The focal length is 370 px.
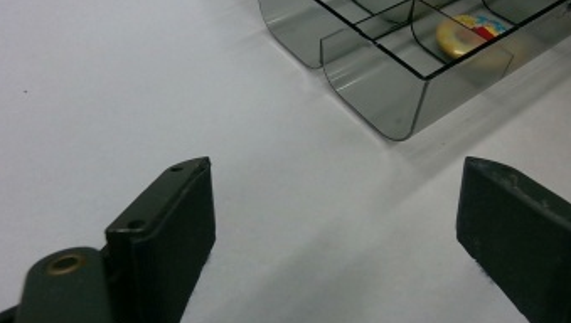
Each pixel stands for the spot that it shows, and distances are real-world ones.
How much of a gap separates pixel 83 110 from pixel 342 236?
0.148 m

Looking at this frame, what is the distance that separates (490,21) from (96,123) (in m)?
0.221

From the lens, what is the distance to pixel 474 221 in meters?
0.086

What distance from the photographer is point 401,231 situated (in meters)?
0.140

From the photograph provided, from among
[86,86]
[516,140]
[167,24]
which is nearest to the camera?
[516,140]

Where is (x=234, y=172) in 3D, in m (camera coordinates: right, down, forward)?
(-0.022, 0.005, 0.163)

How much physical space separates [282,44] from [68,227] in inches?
5.59

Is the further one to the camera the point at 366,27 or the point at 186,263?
the point at 366,27

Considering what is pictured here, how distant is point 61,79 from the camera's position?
0.688 feet

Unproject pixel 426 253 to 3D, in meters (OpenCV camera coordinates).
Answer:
(0.053, 0.034, 0.134)

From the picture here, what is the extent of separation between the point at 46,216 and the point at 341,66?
0.141 metres

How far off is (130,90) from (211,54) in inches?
1.90

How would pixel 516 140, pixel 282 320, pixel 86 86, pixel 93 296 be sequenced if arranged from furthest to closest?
pixel 86 86, pixel 516 140, pixel 282 320, pixel 93 296

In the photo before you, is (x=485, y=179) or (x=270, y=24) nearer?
(x=485, y=179)

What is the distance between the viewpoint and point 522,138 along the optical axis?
0.525 ft

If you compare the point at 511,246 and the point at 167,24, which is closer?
the point at 511,246

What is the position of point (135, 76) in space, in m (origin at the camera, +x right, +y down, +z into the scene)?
(-0.083, -0.047, 0.207)

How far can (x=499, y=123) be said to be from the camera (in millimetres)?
166

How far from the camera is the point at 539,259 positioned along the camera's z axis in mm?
67

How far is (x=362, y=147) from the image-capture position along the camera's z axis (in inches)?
6.52

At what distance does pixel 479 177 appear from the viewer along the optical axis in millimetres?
82

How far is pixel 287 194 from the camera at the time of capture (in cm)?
15.4

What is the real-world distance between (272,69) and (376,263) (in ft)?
0.389
